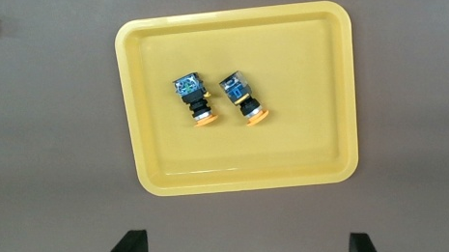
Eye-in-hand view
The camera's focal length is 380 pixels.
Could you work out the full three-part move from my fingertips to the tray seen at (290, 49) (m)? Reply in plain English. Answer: The fingertips need to go 0.034 meters right, 0.101 meters up and 0.398 meters forward.
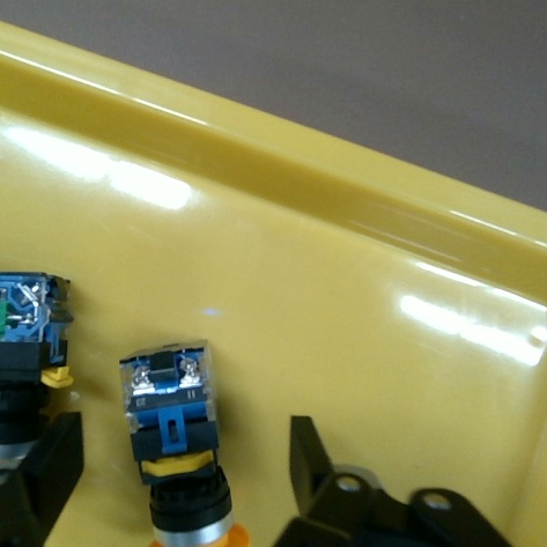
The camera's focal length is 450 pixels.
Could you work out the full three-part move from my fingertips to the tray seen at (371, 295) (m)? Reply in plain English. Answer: The fingertips need to go 0.074 meters right, 0.047 meters up and 0.025 meters forward.
